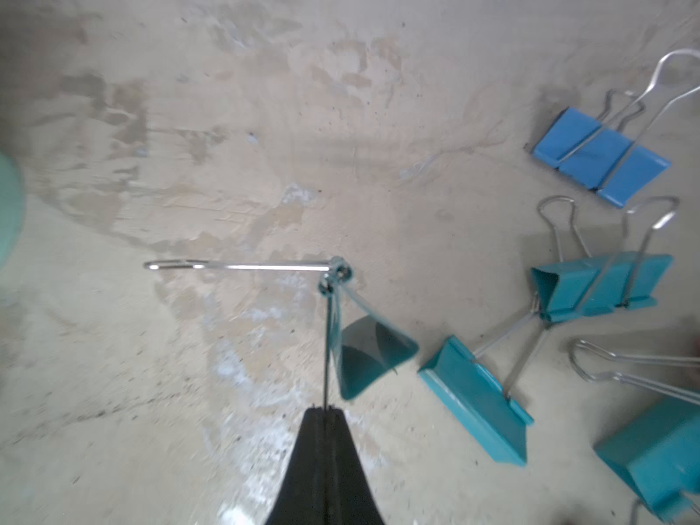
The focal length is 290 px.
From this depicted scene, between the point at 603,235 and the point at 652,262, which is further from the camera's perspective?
the point at 603,235

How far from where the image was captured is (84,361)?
0.547ft

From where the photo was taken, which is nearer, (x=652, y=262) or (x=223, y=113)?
(x=652, y=262)

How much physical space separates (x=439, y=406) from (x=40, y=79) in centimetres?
34.3

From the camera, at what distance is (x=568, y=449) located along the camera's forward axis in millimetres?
155

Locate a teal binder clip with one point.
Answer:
(368, 359)

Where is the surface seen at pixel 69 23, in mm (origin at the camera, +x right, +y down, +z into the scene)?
(-216, -171, 205)

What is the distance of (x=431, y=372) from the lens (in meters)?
0.144

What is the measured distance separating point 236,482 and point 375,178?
0.580 ft

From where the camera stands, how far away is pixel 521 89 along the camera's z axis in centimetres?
18.4

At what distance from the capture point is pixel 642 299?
0.514ft

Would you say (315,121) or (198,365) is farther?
(315,121)

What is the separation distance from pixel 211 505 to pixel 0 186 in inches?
9.03

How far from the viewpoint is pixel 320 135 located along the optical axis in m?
0.184

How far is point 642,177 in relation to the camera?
160mm

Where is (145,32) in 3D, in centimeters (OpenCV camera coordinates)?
(-15.0, -15.7, 20.1)

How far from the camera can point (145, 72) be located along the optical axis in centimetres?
19.6

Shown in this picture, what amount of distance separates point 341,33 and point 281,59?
0.139 ft
